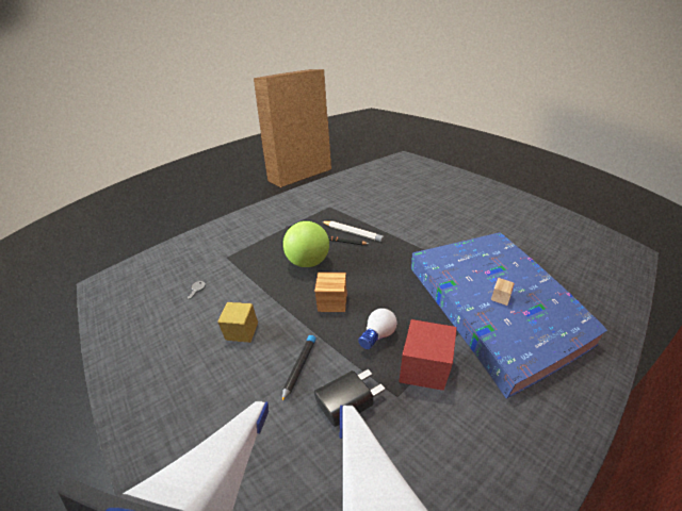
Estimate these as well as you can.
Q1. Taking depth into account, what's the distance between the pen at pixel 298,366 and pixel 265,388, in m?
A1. 0.042

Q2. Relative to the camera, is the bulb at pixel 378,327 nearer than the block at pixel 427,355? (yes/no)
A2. No

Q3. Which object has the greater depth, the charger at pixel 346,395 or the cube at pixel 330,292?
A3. cube

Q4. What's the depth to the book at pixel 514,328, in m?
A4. 0.335

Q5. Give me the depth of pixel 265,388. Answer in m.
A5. 0.329

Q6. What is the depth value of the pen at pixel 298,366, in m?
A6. 0.341

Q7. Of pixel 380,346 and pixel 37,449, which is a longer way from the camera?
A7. pixel 37,449

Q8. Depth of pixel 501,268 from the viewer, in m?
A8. 0.422

